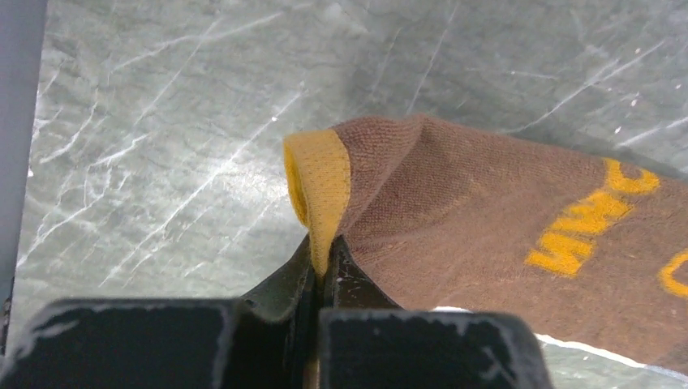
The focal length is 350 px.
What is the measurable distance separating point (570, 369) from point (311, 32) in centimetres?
31.6

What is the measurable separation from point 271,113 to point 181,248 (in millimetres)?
112

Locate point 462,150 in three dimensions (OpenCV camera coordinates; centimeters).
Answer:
(6.7, -2.6, 19.5)

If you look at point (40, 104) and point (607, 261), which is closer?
point (40, 104)

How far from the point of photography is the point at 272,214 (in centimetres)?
22.3

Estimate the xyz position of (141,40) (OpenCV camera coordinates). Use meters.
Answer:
(-0.106, -0.082, 0.182)

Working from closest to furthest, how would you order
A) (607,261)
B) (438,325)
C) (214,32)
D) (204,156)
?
1. (438,325)
2. (214,32)
3. (204,156)
4. (607,261)

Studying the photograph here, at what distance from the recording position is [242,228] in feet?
0.74

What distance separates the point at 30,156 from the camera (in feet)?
0.68

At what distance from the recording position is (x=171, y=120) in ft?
0.65

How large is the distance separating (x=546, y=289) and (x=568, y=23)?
0.17 m

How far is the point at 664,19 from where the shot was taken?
0.578ft

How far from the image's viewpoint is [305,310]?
0.07 metres

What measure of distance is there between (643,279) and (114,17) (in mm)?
358

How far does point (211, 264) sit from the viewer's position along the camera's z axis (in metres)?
0.24

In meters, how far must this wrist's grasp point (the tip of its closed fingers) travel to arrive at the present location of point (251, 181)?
0.09

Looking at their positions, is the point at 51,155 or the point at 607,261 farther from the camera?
the point at 607,261

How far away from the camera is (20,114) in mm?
197

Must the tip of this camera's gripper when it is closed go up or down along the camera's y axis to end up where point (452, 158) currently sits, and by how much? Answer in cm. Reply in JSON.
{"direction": "up", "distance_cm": 3.9}

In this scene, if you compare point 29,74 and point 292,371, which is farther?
point 29,74

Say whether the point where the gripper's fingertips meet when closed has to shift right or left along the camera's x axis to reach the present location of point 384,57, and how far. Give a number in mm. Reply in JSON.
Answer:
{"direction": "right", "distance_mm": 28}

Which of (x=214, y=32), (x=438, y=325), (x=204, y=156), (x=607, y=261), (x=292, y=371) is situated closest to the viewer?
(x=438, y=325)

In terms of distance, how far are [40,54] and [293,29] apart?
0.14m

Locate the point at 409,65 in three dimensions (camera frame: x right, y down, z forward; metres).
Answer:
(0.035, -0.070, 0.186)

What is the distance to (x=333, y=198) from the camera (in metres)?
0.12

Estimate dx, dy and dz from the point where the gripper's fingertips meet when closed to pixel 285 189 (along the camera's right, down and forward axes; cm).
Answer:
(-2.9, -2.2, 6.6)

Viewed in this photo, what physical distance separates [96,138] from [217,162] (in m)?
0.07
